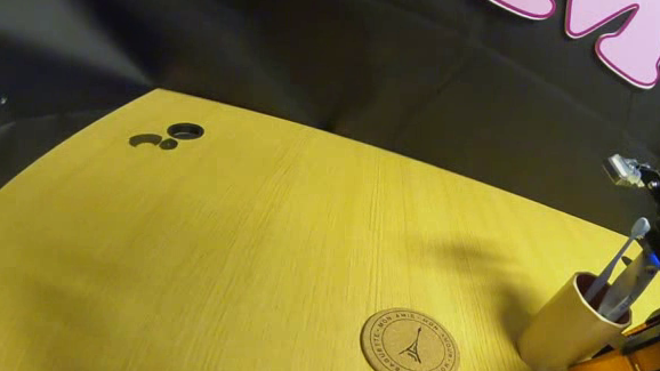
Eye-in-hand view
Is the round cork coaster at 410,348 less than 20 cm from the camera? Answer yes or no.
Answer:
No.
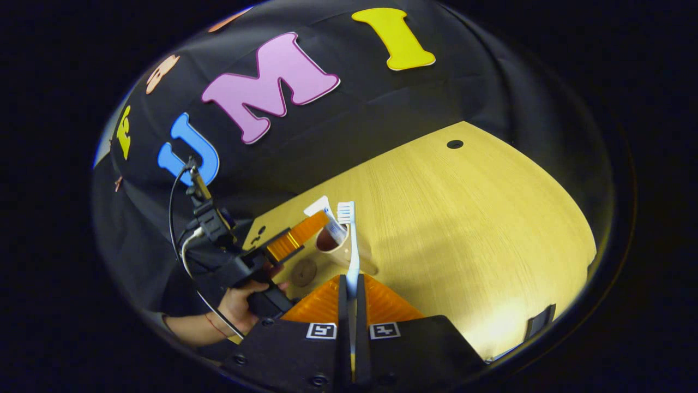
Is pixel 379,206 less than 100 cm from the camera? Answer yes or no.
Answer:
Yes.
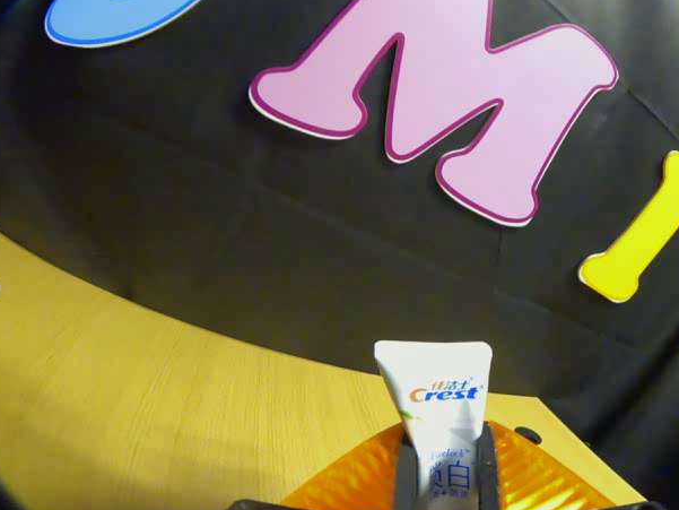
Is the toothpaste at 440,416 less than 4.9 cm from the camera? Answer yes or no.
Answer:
No.
